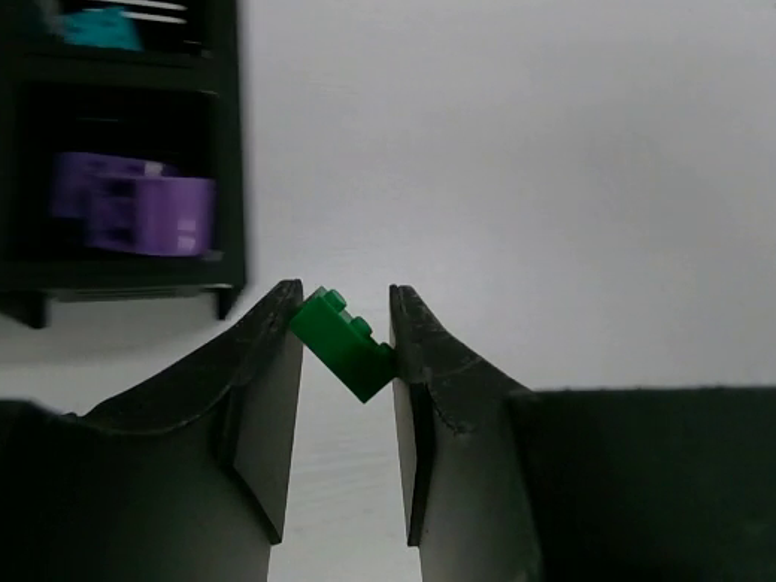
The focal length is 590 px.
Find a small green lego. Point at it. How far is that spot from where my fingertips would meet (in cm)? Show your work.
Where the fingertips would meet: at (344, 296), depth ≈ 14.9 cm
Small green lego: at (340, 339), depth ≈ 12.9 cm
Forward = object depth − fingertip depth = 12.9 − 14.9 = -2.0 cm
Right of the fingertips ≈ 0.0 cm
Down from the fingertips ≈ 0.7 cm
Distance = √(forward² + right² + down²) = √((-2.0)² + 0.0² + 0.7²) = 2.1 cm
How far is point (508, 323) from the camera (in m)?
0.416
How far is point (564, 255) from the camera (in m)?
0.447
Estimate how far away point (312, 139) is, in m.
0.407
